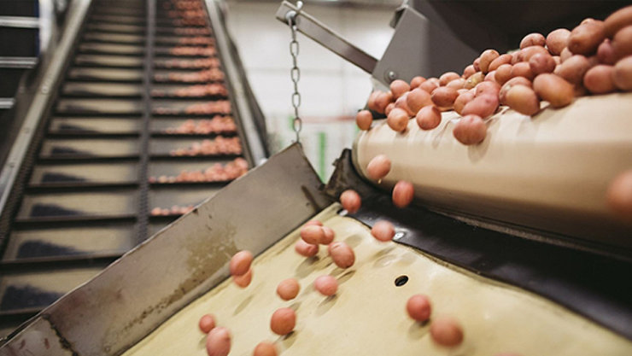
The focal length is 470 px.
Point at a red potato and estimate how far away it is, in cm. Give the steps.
Location: (553, 90)
Opposite edges: (534, 79), (572, 100)
Span in pixels = sqrt((572 - 534)^2 + (100 - 79)^2) = 43 px
True span: about 6.2 cm
Distance = focal length * true span / span in pixels = 470 * 6.2 / 43 = 67.8 cm
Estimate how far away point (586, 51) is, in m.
0.713
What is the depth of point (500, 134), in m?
0.743
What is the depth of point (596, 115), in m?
0.615
